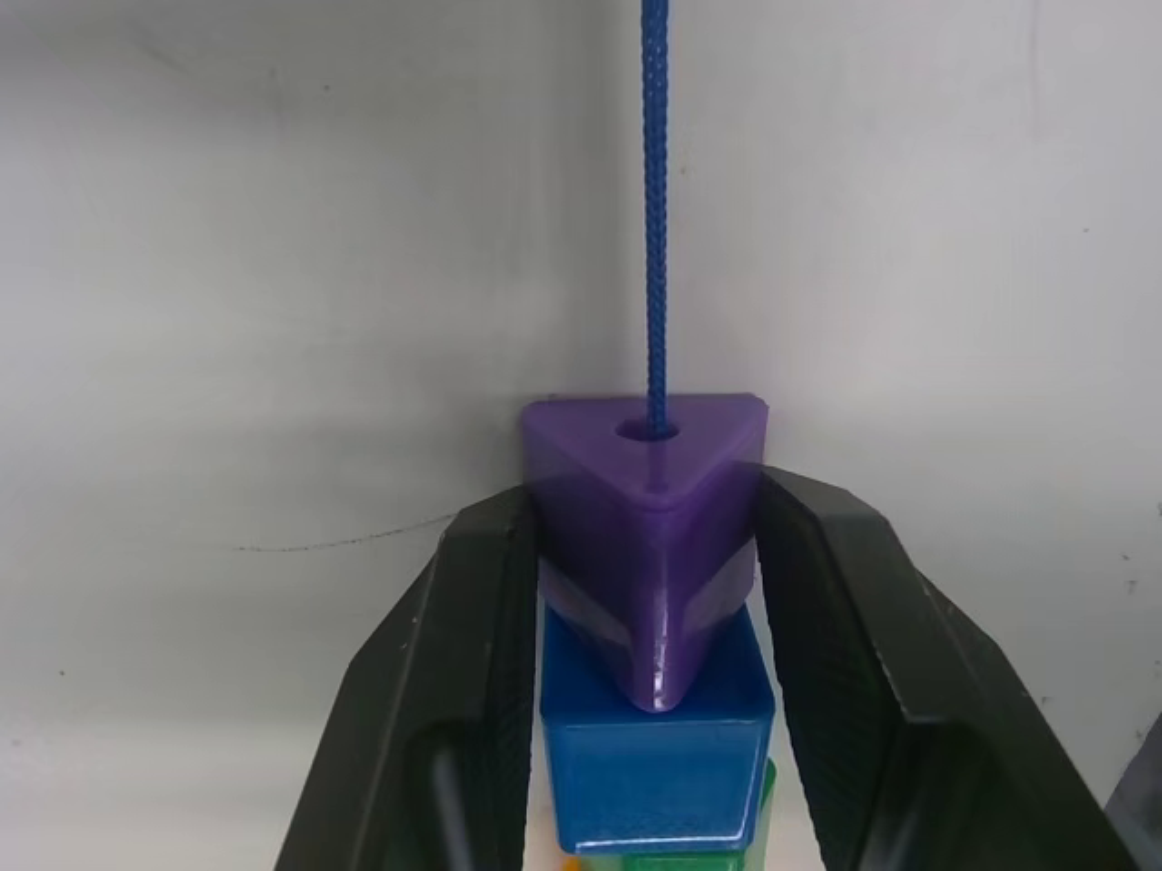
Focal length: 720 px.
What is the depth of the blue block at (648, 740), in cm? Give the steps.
Real size ≈ 2.8 cm
Endpoints: (545, 740), (768, 740)
Apparent size = 768 − 545 = 223 px
Distance from the camera = focal length × real size / apparent size = 720 × 2.8 / 223 = 9.0 cm
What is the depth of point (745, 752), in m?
0.090
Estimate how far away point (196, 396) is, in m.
0.096
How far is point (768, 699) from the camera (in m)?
0.089
